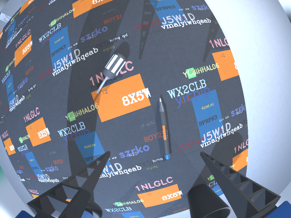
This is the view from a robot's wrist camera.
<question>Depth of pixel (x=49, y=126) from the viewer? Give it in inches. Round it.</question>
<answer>Roughly 8 in.</answer>
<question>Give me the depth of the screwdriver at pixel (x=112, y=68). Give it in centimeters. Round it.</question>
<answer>About 17 cm.</answer>
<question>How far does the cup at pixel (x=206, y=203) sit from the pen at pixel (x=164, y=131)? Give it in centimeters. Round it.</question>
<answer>~16 cm</answer>
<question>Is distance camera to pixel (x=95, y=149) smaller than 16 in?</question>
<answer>yes</answer>
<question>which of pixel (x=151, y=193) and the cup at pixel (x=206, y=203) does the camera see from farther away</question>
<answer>Pixel (x=151, y=193) sits farther back.</answer>
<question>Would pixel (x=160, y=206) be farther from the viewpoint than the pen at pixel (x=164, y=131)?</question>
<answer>yes</answer>
